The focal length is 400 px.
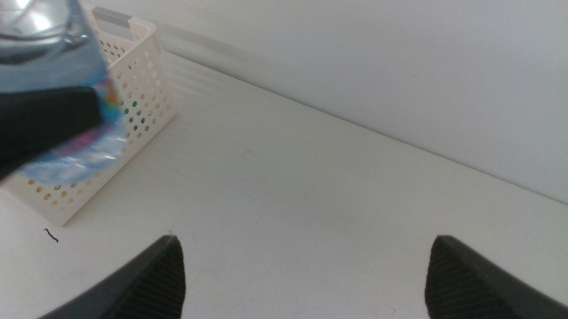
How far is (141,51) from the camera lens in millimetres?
495

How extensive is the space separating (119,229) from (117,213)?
0.076ft

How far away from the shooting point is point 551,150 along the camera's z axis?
42.1 cm

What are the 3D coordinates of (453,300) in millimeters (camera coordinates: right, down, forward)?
(44, 35, 101)

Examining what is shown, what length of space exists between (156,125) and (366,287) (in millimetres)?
364

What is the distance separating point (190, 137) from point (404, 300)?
1.160 ft

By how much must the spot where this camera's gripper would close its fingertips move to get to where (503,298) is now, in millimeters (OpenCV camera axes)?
(38, -5, -38)

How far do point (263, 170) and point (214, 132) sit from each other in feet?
0.35

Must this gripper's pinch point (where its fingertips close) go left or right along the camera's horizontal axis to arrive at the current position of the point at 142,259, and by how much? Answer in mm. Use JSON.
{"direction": "left", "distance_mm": 41}

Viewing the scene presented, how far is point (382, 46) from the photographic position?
1.472 feet

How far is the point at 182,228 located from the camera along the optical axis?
1.574 ft

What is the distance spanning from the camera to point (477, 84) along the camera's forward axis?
1.363 feet

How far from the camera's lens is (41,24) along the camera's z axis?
15.9 centimetres

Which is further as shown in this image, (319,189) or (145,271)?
(319,189)

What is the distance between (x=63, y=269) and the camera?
0.46m

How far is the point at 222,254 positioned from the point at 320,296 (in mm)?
119

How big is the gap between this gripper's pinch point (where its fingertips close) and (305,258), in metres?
0.33

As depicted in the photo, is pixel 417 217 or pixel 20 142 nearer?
pixel 20 142

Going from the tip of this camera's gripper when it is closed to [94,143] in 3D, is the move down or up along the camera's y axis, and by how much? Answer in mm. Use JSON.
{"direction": "up", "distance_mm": 41}

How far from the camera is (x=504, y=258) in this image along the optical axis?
41.6cm

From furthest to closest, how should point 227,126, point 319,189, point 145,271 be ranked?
point 227,126, point 319,189, point 145,271

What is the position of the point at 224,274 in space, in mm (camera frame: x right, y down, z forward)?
(-59, 122, 437)

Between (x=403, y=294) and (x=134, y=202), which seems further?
(x=134, y=202)

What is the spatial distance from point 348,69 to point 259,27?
0.14 metres

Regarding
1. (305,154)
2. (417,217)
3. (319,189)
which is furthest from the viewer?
(305,154)

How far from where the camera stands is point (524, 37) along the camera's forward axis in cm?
35.6

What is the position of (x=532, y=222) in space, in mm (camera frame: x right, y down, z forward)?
(276, 66, 438)
